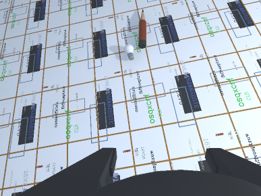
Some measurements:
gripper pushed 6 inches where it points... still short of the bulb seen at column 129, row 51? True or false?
true
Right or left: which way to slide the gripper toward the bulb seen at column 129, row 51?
left
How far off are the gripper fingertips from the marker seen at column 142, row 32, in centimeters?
30.6 centimeters
